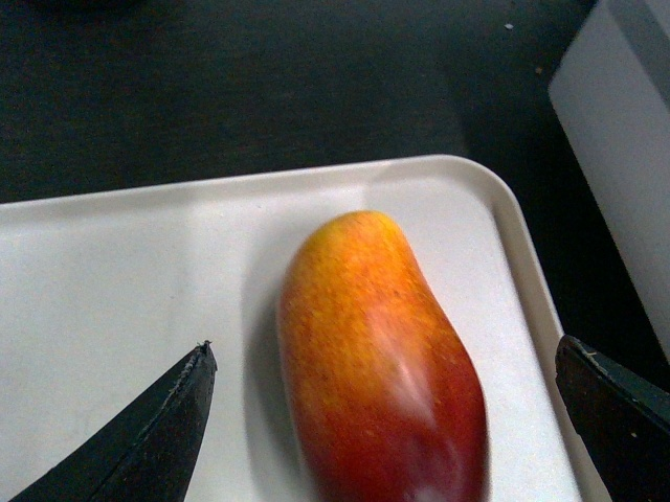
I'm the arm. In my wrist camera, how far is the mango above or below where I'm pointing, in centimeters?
Down: 1.3 cm

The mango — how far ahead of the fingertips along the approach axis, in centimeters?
0.9 cm

